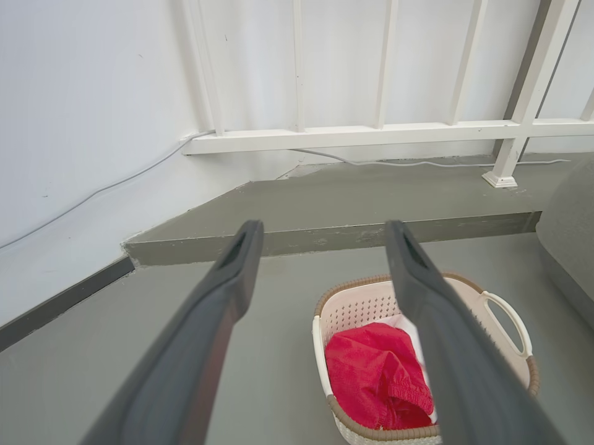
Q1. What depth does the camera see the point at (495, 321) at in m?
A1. 0.444

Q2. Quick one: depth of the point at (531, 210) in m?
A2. 0.726

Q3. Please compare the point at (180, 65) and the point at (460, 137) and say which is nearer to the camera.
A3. point at (180, 65)

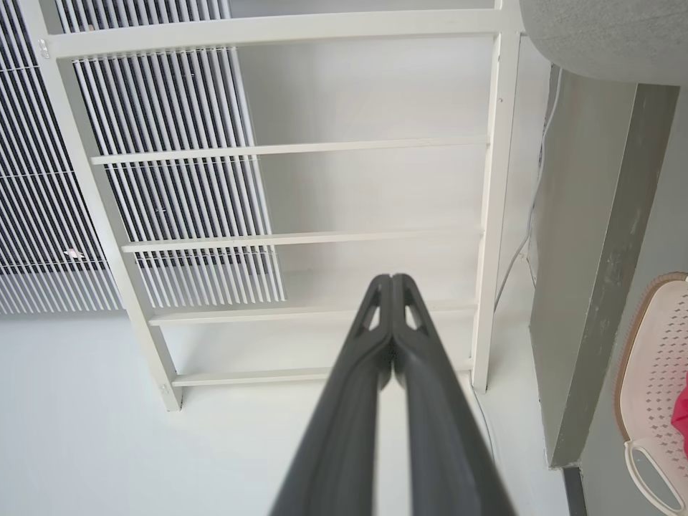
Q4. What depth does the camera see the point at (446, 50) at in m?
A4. 0.812

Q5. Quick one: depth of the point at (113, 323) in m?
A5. 1.139

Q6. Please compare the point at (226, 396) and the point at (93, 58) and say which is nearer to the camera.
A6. point at (93, 58)

